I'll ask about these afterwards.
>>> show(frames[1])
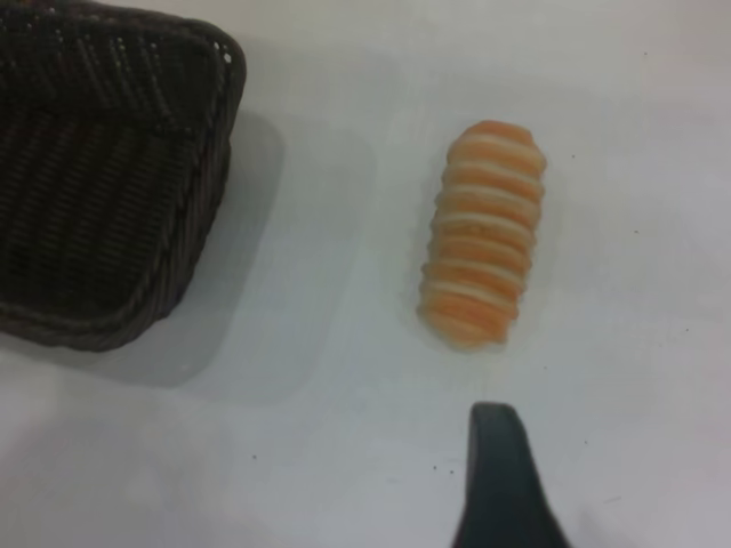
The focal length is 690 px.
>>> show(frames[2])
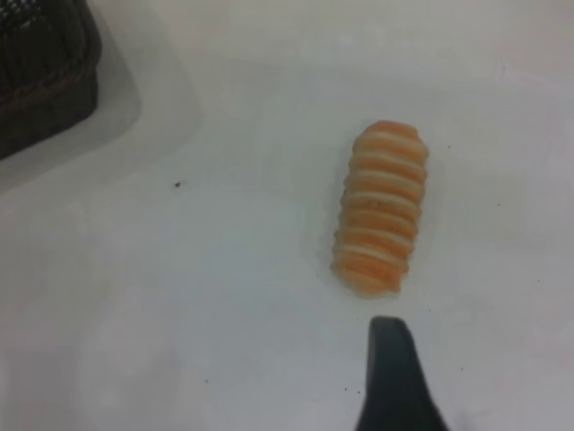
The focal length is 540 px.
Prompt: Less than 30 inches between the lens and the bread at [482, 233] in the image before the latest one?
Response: Yes

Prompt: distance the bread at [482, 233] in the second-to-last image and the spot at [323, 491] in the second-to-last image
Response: The Euclidean distance from the bread at [482, 233] in the second-to-last image to the spot at [323, 491] in the second-to-last image measures 7.0 inches.

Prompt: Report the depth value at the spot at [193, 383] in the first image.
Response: The camera sees the spot at [193, 383] in the first image at a depth of 17.1 inches.

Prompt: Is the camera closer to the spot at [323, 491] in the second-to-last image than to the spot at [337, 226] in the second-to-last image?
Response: Yes

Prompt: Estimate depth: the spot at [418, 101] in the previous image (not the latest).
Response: Along the camera's viewing axis, the spot at [418, 101] in the previous image (not the latest) is 19.5 inches out.

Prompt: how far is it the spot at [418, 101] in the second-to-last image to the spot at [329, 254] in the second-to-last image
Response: The distance from the spot at [418, 101] in the second-to-last image to the spot at [329, 254] in the second-to-last image is 5.2 inches.

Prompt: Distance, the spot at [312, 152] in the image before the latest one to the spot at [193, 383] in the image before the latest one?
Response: The spot at [312, 152] in the image before the latest one and the spot at [193, 383] in the image before the latest one sit about 7.0 inches from each other.

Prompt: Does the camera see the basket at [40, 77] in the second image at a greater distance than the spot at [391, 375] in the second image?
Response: Yes

